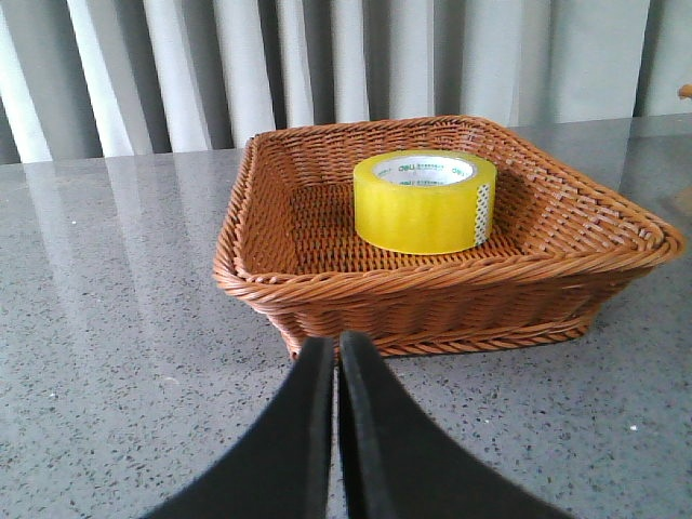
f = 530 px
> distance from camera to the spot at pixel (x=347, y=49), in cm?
73.0 cm.
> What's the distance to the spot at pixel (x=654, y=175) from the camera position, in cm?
56.7 cm.
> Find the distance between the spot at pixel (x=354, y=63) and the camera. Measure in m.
0.738 m.
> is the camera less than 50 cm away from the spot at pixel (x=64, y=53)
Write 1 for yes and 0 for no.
0
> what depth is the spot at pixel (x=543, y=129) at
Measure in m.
0.764 m.
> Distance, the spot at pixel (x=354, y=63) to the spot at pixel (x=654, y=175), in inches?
15.8 in.
